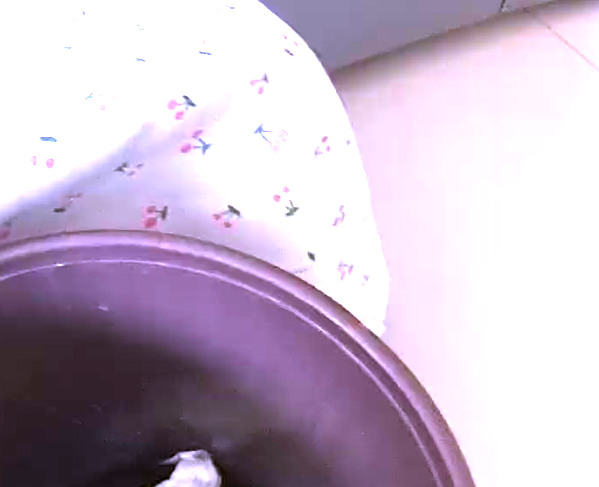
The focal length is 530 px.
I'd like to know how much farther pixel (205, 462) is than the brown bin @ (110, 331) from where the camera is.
about 12.7 centimeters

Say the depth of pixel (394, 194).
about 62.8 centimeters

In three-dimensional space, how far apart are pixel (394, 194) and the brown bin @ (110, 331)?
about 41.7 centimeters

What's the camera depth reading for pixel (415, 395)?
about 20.7 centimeters

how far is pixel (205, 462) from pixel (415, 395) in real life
about 22.5 centimeters

